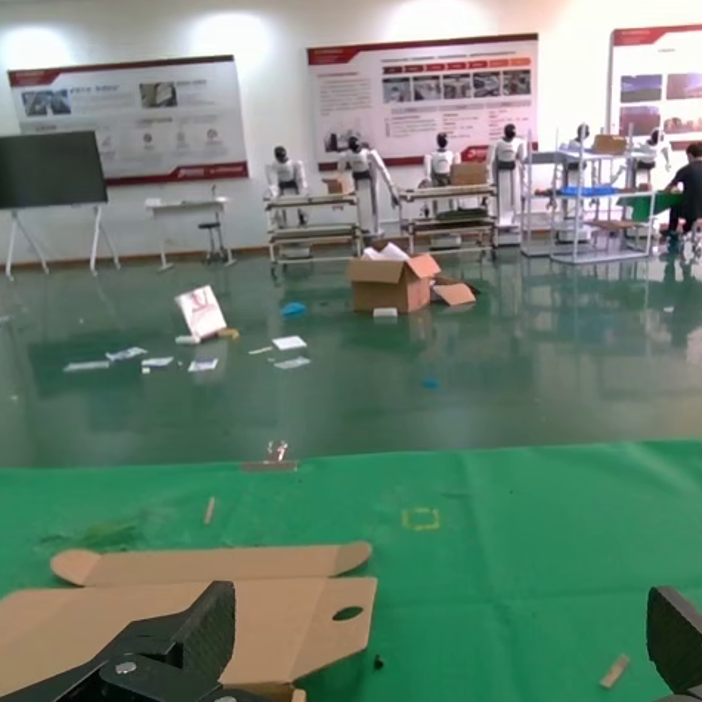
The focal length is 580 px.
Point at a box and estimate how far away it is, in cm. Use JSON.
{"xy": [382, 284], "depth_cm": 433.2}
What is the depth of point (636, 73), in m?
6.137
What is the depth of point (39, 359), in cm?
388.6
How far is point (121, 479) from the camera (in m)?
0.730
